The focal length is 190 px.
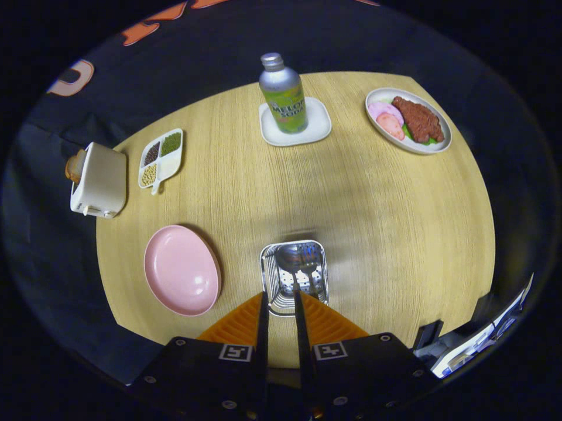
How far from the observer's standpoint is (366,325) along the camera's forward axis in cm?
24.6

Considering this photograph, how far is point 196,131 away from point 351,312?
1.799 feet

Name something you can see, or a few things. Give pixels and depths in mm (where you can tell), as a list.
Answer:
- toaster (99, 179)
- wire cutlery holder (294, 278)
- divided snack dish (161, 158): 394 mm
- green bottle (284, 96): 223 mm
- pink plate (182, 269): 332 mm
- fork (311, 259): 270 mm

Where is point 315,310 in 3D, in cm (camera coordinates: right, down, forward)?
(2.3, 7.5, 10.8)

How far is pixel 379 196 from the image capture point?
285mm

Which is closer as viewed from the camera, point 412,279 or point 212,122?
point 412,279

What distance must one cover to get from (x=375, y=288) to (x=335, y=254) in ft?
0.32

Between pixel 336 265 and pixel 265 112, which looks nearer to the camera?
pixel 336 265

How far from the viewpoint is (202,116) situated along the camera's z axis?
41.6 cm

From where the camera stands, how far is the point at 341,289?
27.0cm

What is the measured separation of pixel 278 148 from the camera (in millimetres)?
344

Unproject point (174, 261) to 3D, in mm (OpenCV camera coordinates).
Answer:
(-219, 119, 339)

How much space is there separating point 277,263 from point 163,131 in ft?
1.74

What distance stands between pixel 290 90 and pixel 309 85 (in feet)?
0.73

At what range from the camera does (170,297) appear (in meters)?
0.32

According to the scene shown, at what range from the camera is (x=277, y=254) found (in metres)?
0.28

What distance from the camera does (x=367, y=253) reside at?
0.27 meters

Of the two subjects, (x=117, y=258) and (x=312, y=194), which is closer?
(x=312, y=194)
